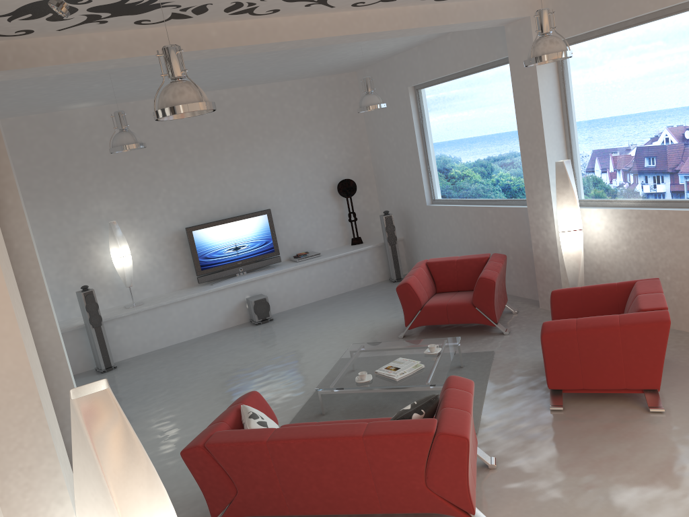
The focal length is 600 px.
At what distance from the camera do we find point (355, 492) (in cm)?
357

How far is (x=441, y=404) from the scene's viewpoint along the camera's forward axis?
12.2ft

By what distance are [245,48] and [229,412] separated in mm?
3030

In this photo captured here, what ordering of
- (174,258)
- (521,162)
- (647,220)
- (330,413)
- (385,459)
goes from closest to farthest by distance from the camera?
(385,459), (330,413), (647,220), (521,162), (174,258)

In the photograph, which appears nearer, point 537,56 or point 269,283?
point 537,56

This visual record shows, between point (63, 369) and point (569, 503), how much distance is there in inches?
146

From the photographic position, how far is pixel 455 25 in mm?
6007

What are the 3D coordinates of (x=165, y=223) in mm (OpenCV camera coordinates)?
(-2696, -523, 9005)

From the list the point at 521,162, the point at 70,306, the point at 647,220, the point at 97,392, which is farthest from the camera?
the point at 70,306

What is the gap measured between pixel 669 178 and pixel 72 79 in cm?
601

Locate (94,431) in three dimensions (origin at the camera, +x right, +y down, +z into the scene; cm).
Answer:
(-75, 52, 178)

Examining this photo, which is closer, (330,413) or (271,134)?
(330,413)

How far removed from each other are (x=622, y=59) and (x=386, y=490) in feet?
15.5

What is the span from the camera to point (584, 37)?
20.0ft

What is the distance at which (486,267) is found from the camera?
6818 millimetres

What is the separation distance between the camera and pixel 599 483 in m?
3.77

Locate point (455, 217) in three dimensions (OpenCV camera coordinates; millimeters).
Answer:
(1608, -601, 8668)

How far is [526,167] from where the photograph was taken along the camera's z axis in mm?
6869

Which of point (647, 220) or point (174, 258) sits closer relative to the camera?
point (647, 220)

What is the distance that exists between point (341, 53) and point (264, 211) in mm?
2797

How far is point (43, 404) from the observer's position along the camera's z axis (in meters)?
2.03

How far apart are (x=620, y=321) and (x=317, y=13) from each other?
140 inches

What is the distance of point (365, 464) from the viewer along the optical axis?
3.47 metres
